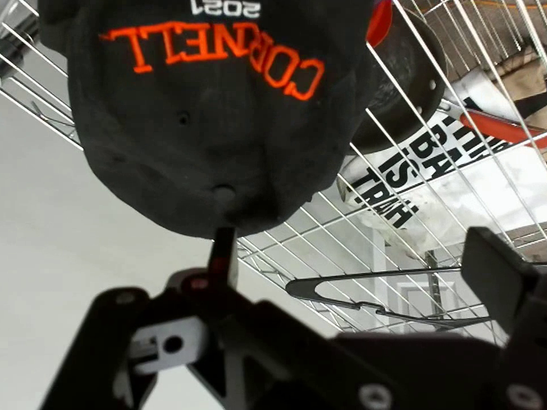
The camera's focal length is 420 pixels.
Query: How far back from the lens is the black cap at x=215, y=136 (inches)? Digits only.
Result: 8.1
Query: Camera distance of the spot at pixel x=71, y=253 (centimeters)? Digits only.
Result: 67.5
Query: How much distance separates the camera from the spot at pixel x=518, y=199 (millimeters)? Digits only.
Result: 756
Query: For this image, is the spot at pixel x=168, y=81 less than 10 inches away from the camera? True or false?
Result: True.
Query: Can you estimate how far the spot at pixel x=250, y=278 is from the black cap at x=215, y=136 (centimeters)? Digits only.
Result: 69.1
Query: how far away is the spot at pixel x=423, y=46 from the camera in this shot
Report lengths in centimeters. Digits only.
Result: 54.4
